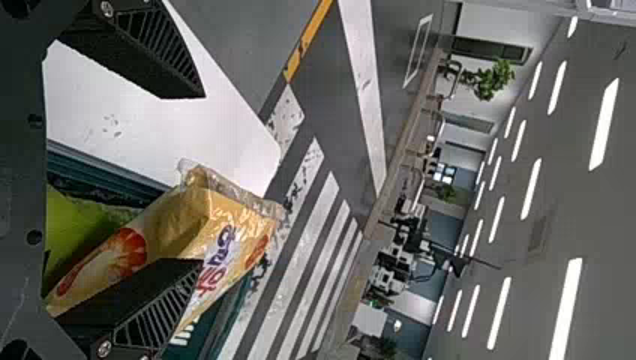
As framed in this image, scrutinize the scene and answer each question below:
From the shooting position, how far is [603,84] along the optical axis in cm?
461.9

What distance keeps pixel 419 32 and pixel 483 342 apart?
5.610 m

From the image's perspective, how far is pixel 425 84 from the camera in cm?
723.4

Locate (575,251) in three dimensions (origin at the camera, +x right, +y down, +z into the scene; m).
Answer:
(2.970, 0.842, 3.722)

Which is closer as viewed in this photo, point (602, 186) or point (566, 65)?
point (602, 186)

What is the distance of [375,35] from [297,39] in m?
1.662

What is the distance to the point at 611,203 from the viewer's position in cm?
335.8

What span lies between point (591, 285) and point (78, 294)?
422.2 cm

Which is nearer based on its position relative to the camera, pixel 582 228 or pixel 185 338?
pixel 185 338

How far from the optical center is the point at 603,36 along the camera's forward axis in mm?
5334

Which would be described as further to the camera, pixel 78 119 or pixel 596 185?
pixel 596 185

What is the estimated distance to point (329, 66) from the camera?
2609mm

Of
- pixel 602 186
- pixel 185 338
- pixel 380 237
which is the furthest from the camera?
pixel 380 237

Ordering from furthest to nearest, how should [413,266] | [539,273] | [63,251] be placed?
[413,266] → [539,273] → [63,251]

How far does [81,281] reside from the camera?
21.0 cm

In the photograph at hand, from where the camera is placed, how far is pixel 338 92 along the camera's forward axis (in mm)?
2959

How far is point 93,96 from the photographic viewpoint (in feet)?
1.102

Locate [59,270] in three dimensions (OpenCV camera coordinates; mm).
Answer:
(-192, 69, 239)

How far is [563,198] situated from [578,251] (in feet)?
3.975

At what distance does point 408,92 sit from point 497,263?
407.6 centimetres

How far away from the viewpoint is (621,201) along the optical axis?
10.388ft

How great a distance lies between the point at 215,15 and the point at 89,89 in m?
1.235

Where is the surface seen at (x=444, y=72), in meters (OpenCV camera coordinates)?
(3.118, -2.611, 7.986)
